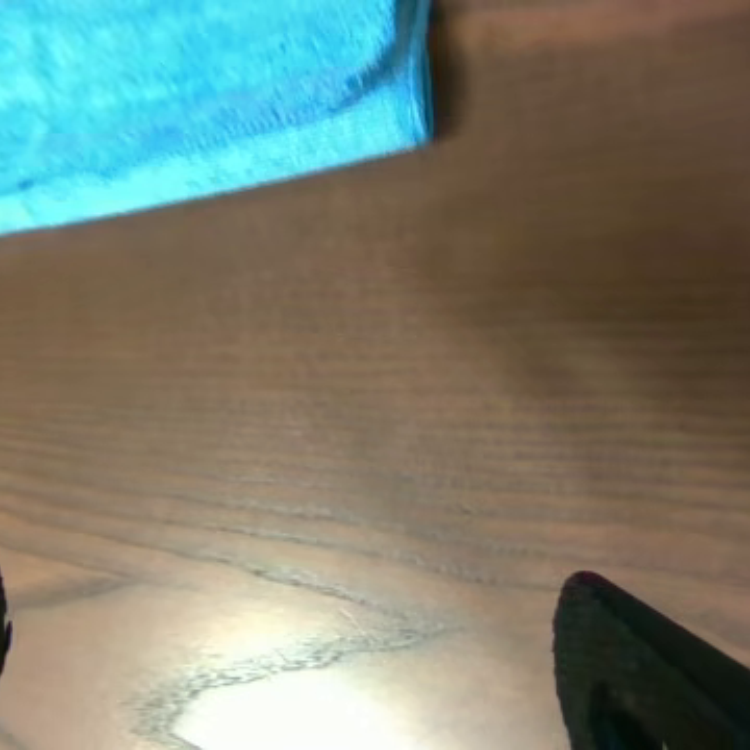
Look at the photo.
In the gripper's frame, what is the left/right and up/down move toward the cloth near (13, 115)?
10.8 centimetres left, then 5.3 centimetres up.
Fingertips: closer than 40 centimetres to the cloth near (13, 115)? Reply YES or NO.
YES.
